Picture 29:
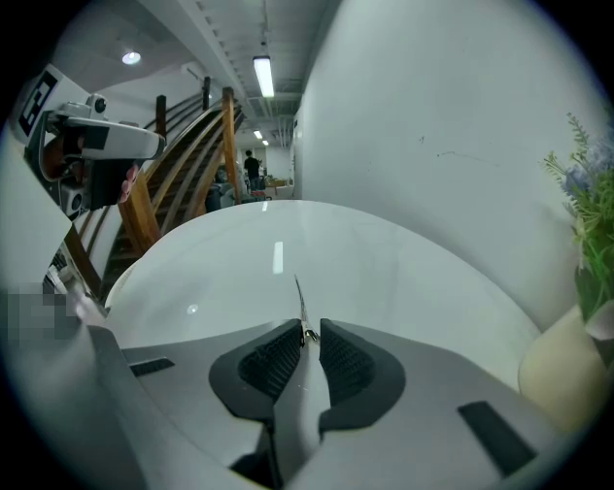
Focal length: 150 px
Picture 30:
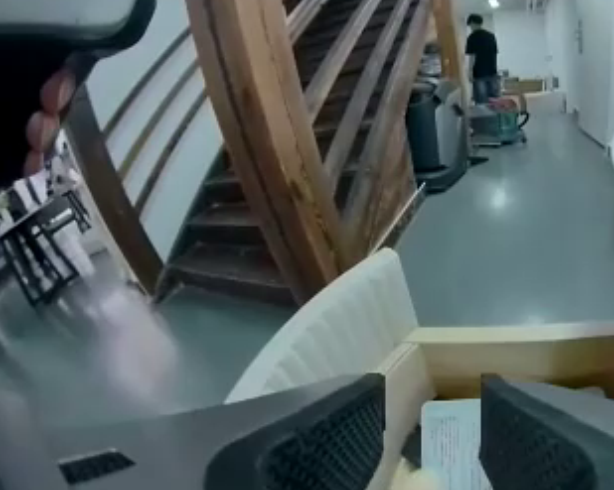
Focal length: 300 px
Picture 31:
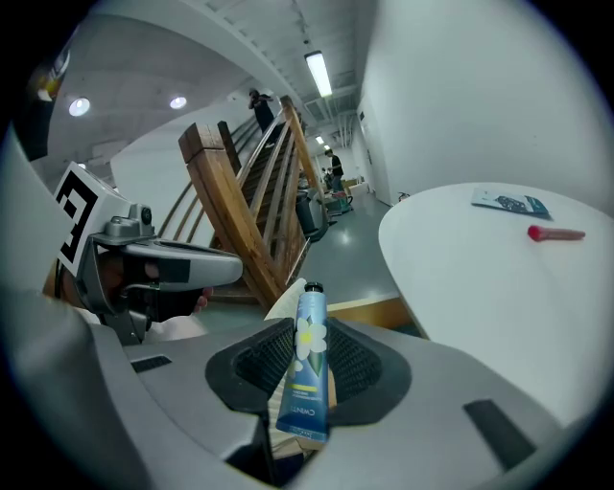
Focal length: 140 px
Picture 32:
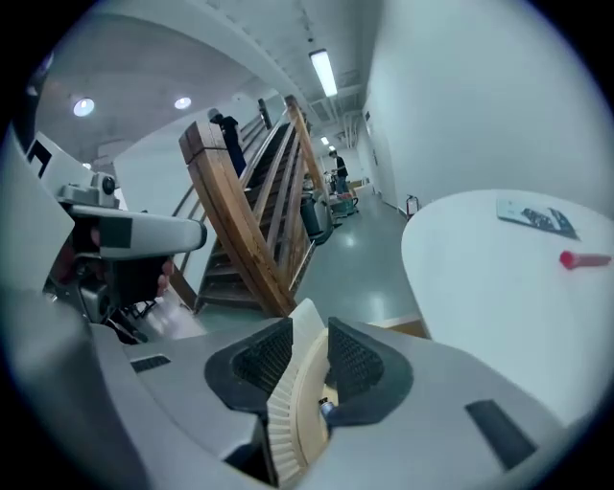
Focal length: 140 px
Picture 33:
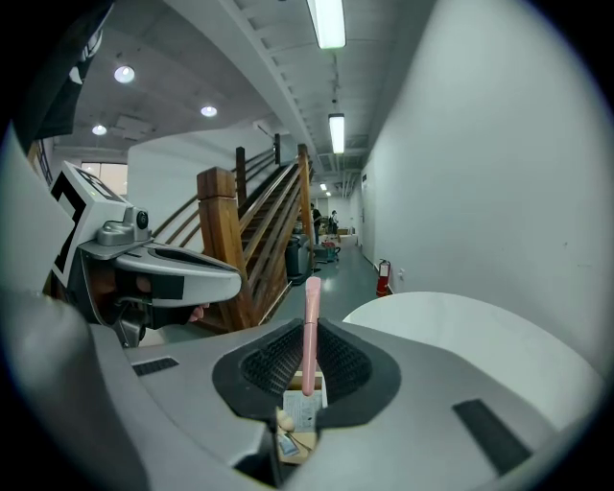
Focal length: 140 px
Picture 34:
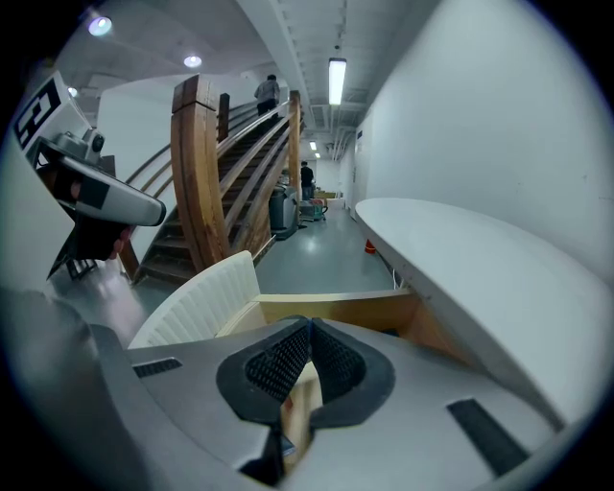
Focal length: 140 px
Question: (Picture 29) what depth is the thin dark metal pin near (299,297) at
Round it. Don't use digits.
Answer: fifteen centimetres

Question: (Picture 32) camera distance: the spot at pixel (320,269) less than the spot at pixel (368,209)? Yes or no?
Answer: yes

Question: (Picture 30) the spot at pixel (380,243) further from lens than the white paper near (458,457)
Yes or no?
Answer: yes

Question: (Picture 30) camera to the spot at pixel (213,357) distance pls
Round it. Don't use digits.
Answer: one hundred thirty-two centimetres

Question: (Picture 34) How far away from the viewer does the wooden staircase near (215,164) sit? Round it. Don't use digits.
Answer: fifty-seven centimetres

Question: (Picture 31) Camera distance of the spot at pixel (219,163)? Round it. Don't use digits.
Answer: fifty-eight centimetres

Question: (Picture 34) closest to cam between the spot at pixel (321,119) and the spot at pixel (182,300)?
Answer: the spot at pixel (182,300)

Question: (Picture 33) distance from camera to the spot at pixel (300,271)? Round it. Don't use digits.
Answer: two hundred twenty-two centimetres

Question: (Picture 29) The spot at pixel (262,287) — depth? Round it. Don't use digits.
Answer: sixteen centimetres

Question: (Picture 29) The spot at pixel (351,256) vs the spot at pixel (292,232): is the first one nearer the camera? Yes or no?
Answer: yes

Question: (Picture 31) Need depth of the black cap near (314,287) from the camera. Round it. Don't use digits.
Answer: twelve centimetres

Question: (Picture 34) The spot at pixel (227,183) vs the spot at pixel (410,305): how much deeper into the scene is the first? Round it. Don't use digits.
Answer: fifty-five centimetres

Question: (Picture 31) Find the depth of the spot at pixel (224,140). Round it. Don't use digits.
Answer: two hundred thirty centimetres

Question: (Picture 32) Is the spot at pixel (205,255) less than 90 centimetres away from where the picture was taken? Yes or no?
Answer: no

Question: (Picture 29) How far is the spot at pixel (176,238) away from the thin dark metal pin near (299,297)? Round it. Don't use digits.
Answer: thirty-three centimetres

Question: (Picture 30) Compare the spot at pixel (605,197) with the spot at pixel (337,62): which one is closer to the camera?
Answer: the spot at pixel (337,62)

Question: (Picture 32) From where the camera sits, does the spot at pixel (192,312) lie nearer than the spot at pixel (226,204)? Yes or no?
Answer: no

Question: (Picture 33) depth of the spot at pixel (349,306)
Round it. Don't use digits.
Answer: one hundred sixty-five centimetres

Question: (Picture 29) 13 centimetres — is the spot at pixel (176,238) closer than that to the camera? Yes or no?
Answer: no

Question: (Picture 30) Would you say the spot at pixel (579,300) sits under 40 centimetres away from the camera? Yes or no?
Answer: no

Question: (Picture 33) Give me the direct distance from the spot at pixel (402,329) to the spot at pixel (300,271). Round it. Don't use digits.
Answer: one hundred ninety-eight centimetres

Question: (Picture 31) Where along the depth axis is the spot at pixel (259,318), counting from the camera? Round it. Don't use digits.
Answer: one hundred eleven centimetres

